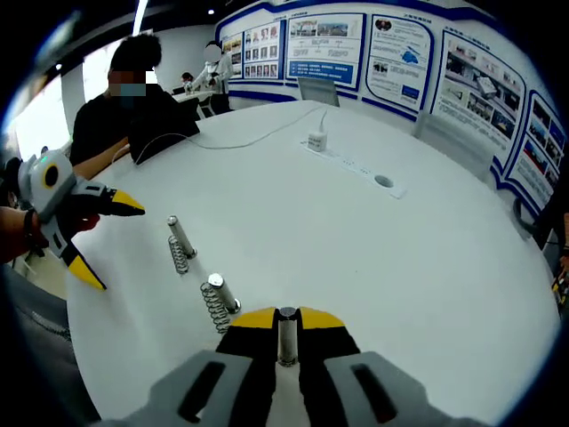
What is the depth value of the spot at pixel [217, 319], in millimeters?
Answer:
150
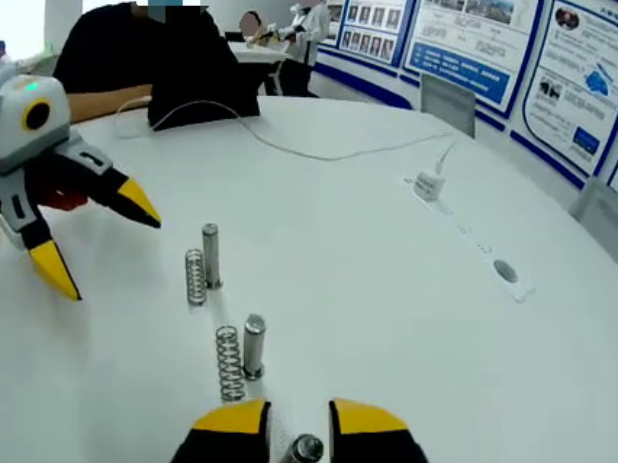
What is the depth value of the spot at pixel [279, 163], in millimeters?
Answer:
444
